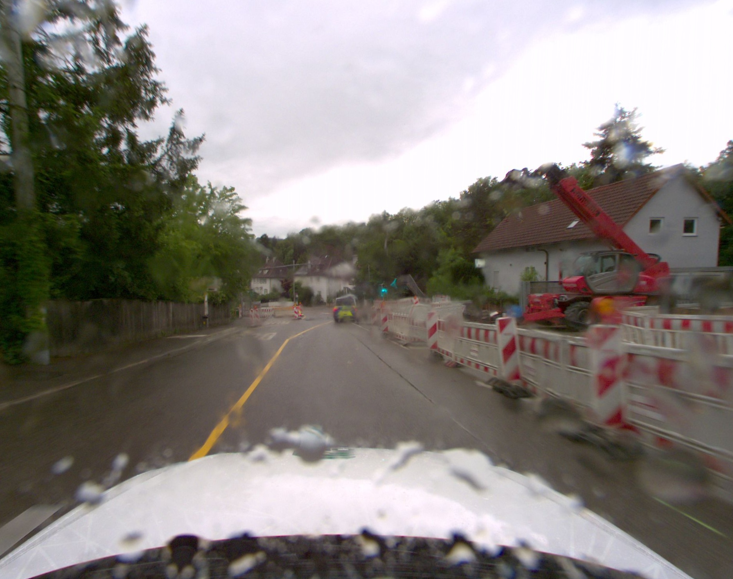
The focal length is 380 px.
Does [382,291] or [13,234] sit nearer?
[13,234]

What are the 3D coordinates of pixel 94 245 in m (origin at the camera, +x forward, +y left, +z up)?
(11.68, 9.10, 1.48)

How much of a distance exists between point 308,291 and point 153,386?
6836cm

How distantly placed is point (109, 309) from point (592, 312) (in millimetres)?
17722

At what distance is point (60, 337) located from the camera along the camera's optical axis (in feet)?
31.4

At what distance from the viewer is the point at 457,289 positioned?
107 feet

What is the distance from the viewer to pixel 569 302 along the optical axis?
16268 mm

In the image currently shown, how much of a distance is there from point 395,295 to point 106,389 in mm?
42830

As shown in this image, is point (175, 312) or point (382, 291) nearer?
point (175, 312)

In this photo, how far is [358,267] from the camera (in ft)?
194

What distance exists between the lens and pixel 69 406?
550 centimetres

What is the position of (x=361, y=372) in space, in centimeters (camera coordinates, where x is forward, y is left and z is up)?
(849, 15, -184)

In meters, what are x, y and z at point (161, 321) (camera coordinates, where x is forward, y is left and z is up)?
(16.67, 9.65, -1.46)

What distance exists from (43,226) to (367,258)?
146ft

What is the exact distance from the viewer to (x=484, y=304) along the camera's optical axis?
25802 mm

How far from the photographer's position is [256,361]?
10248 mm

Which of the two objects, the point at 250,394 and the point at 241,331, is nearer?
the point at 250,394

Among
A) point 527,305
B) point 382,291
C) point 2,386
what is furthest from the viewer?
point 382,291

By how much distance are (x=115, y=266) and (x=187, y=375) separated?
4803 millimetres

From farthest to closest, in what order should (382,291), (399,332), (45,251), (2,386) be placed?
(382,291) → (399,332) → (45,251) → (2,386)

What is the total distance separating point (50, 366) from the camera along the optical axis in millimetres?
8217

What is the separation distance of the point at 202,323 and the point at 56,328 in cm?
1356

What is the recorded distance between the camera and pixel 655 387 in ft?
13.1
